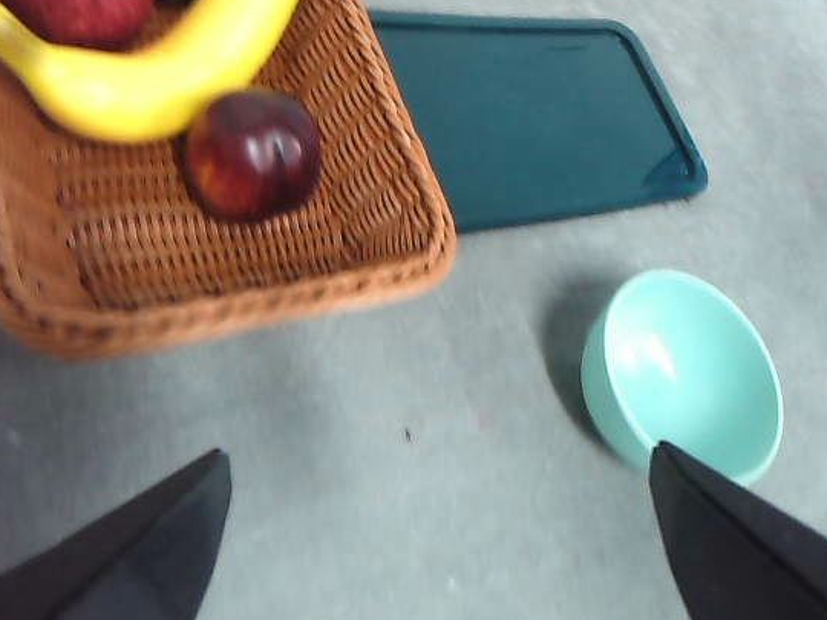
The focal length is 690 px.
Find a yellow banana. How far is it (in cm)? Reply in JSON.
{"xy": [170, 51], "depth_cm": 32.6}
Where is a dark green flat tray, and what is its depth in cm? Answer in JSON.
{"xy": [532, 114], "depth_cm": 49.0}
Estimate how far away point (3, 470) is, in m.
0.277
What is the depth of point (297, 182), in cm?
32.1
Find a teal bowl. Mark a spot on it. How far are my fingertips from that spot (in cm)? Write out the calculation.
Where the fingertips would meet: pixel (448, 464), depth ≈ 12.3 cm
Teal bowl: pixel (682, 372), depth ≈ 44.9 cm
Ahead = object depth - fingertip depth = 44.9 - 12.3 = 32.6 cm
Right of the fingertips ≈ 15.3 cm
Down from the fingertips ≈ 1.9 cm
Total distance = sqrt(ahead^2 + right^2 + down^2) = sqrt(32.6^2 + 15.3^2 + 1.9^2) = 36.1 cm
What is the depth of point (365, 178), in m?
0.365
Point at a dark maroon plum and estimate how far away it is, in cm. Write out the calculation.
Position in the image: (253, 152)
Opposite edges: (179, 155), (320, 155)
Apparent span = 320 - 179 = 141 px
Real span ≈ 6.6 cm
Depth = focal length * real span / apparent span = 690 * 6.6 / 141 = 32.3 cm
